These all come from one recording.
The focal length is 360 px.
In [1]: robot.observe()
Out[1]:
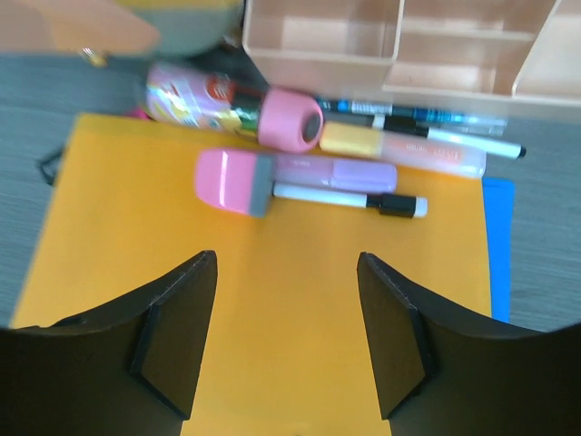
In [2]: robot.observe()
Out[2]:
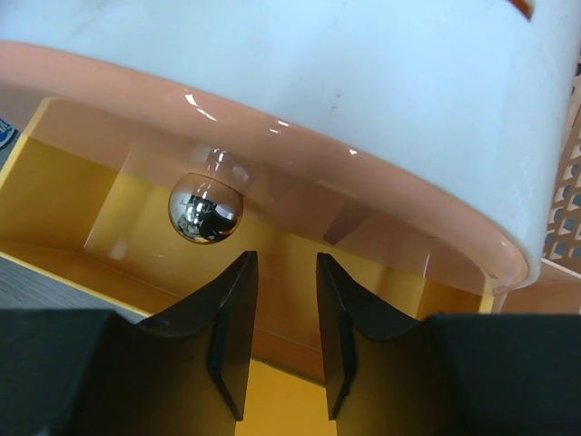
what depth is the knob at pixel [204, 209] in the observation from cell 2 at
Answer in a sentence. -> The knob at pixel [204, 209] in the observation from cell 2 sits about 0.104 m away.
